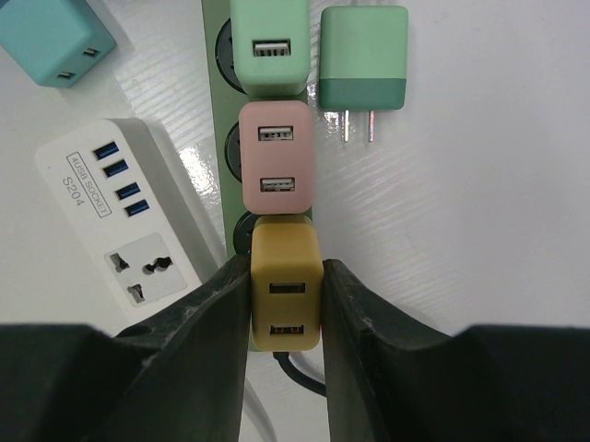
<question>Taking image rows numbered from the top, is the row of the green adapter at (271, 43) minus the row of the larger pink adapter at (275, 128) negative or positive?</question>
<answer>negative</answer>
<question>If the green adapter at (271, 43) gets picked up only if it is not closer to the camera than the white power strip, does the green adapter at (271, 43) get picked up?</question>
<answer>no</answer>
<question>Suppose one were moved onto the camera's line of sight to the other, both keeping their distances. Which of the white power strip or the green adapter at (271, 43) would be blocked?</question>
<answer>the white power strip</answer>
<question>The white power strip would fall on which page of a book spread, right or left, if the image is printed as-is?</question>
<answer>left</answer>
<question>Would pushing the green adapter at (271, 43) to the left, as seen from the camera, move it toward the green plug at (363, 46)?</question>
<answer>no</answer>
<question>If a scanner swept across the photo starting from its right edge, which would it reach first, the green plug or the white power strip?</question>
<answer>the green plug</answer>
